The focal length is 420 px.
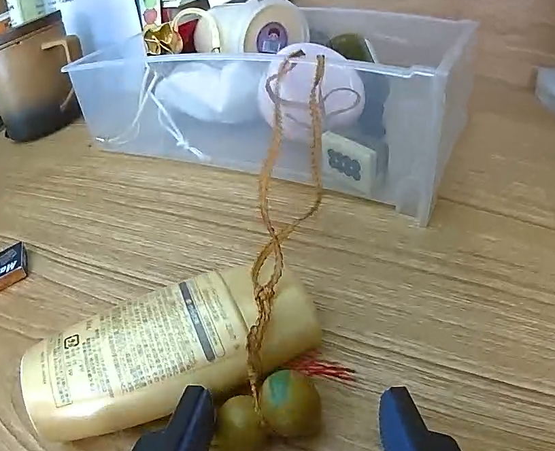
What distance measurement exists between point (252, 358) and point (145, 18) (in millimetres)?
391

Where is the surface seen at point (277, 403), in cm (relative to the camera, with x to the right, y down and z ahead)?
(0.0, 4.9, 10.9)

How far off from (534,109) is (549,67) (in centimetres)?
7.3

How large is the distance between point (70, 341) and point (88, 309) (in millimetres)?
53

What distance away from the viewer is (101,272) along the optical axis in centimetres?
19.5

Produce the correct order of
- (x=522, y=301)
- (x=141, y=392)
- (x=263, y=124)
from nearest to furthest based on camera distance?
(x=141, y=392) → (x=522, y=301) → (x=263, y=124)

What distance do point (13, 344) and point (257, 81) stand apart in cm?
17.2

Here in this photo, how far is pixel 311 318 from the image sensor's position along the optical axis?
13.2 cm

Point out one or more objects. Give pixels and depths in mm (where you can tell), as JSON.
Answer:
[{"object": "cream lotion bottle", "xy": [164, 347], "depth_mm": 122}, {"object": "brown cord", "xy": [266, 292]}]

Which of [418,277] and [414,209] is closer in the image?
[418,277]

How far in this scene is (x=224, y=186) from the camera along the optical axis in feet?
0.800

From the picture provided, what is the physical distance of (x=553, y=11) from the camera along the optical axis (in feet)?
1.021

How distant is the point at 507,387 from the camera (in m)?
0.126

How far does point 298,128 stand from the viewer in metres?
0.210

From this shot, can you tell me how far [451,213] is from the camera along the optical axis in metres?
0.207

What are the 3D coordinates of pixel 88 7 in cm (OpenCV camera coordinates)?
(-20.8, -25.0, 39.1)

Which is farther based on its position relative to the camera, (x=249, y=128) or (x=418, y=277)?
(x=249, y=128)

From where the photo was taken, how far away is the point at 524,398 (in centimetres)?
12.1
